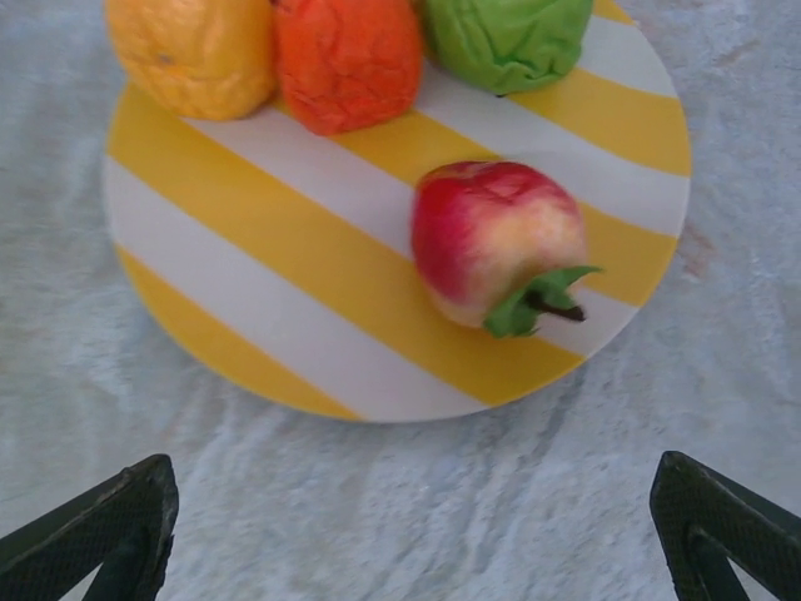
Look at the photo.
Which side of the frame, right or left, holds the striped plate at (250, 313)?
left
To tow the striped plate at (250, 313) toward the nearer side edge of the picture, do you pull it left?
yes
